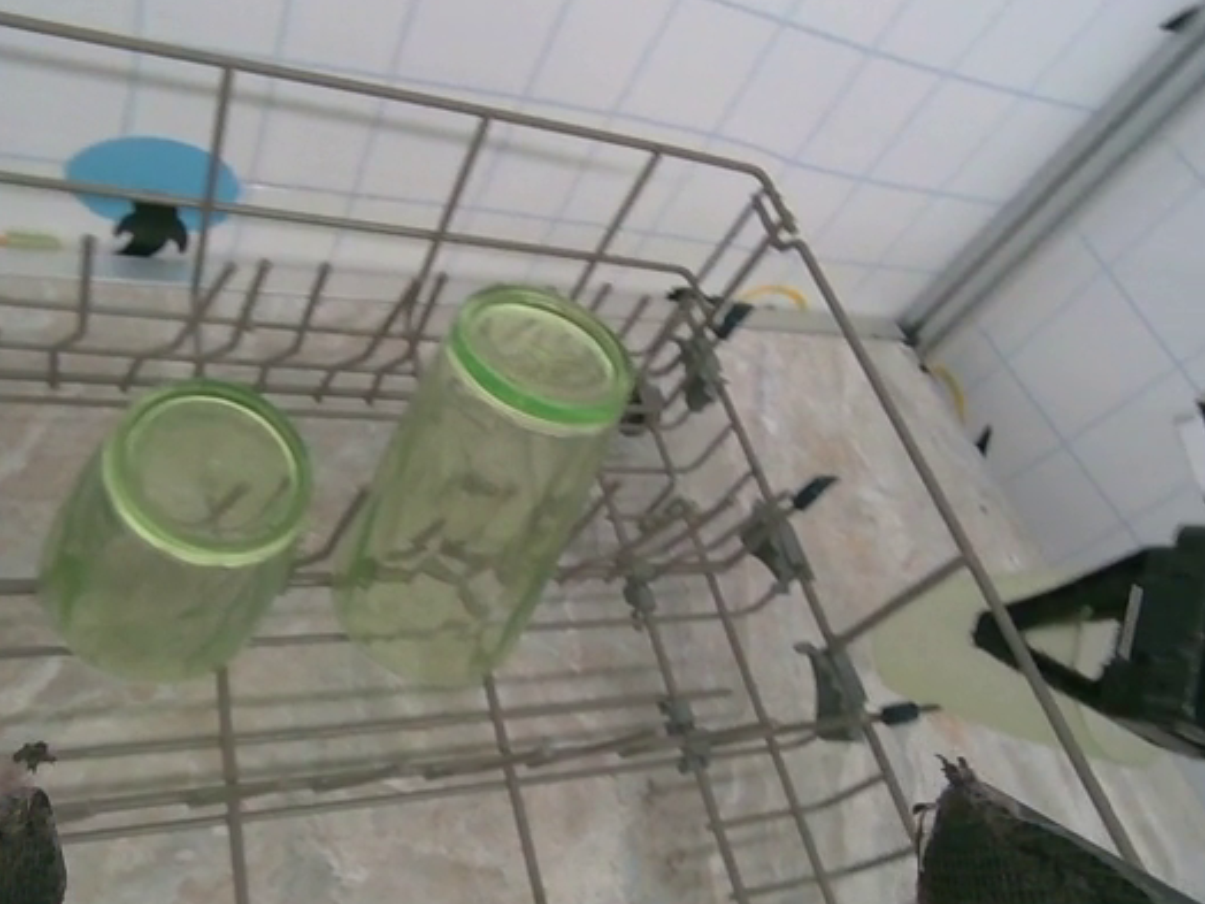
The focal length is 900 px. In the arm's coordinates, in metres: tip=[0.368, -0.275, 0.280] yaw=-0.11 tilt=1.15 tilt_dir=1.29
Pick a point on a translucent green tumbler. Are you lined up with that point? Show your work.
Translucent green tumbler: at (175, 530)
Going straight down, the gripper lands: below the image
Error right in the image ≈ -0.044 m
Error up in the image ≈ 0.123 m
Image right, in the arm's axes = (cos(yaw), sin(yaw)) = (cos(-0.11), sin(-0.11)) = (0.994, -0.110)
Image up, in the arm's axes = (-sin(yaw), cos(yaw)) = (0.110, 0.994)
Move = error right · image right + error up · image up = -0.044 · (0.994, -0.110) + 0.123 · (0.110, 0.994) = (-0.030, 0.127) m
Goal = tip + move = (0.368, -0.275) + (-0.030, 0.127) = (0.338, -0.148) m
Distance to move = √((-0.030)² + 0.127²) = 0.130 m
Lined up (within 0.02 m)? 0.130 ≥ 0.02, so no
